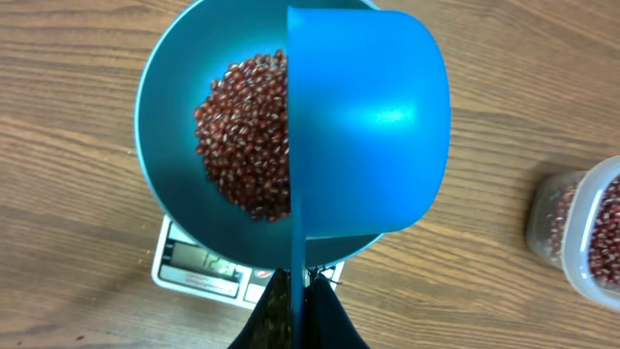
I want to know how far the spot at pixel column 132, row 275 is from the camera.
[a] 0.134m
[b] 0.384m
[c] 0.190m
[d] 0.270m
d
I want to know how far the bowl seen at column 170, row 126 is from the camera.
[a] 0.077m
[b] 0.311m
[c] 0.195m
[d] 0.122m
c
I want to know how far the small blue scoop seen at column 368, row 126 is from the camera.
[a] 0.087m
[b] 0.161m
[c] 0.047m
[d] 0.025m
a
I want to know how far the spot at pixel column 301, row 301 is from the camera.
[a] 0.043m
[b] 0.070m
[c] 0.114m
b
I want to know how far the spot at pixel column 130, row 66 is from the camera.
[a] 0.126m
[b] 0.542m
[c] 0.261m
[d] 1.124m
c
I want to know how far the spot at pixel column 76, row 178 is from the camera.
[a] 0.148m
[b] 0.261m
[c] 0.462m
b
